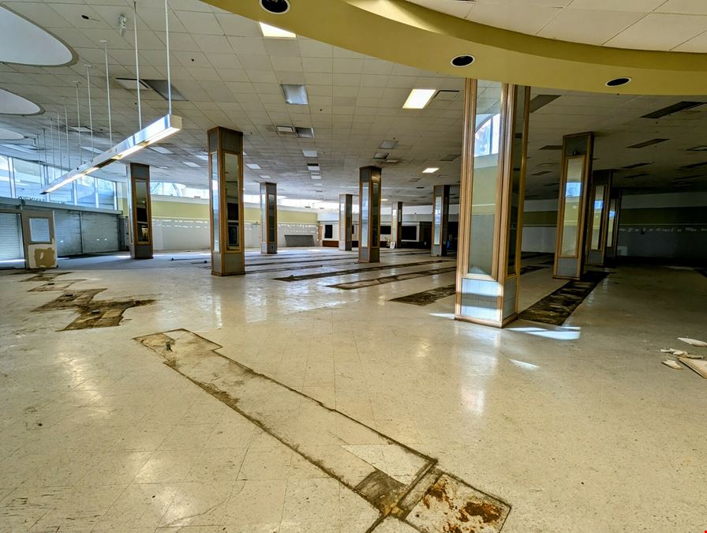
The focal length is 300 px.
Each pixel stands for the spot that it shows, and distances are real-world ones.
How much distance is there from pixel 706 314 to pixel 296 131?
1014 cm

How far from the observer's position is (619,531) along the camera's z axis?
4.34 ft

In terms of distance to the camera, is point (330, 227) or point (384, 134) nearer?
point (384, 134)

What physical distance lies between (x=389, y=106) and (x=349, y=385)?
6516 millimetres

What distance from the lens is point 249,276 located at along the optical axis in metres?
9.15

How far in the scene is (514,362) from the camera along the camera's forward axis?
323 cm

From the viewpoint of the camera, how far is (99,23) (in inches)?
173

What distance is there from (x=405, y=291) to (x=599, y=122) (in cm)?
677

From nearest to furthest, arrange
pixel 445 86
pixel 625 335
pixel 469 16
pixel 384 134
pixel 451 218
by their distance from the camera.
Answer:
pixel 469 16
pixel 625 335
pixel 445 86
pixel 384 134
pixel 451 218

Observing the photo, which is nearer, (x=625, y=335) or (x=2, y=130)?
(x=625, y=335)

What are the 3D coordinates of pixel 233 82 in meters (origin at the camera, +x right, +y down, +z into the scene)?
(-2.47, -3.77, 6.09)

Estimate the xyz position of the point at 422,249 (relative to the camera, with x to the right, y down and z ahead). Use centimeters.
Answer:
(649, -163, 2791)

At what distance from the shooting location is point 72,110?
302 inches

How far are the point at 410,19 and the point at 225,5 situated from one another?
146 cm

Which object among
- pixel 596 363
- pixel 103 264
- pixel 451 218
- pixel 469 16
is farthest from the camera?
pixel 451 218

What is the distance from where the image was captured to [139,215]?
538 inches

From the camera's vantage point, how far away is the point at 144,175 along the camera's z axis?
542 inches

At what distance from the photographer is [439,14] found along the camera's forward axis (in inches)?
103

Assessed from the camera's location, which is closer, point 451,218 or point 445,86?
point 445,86

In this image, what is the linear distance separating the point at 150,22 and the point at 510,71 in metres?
5.03

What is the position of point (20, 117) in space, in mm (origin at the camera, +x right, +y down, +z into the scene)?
(-9236, -4141, 8250)

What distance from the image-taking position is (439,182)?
17.3 m

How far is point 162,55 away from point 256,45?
70.8 inches
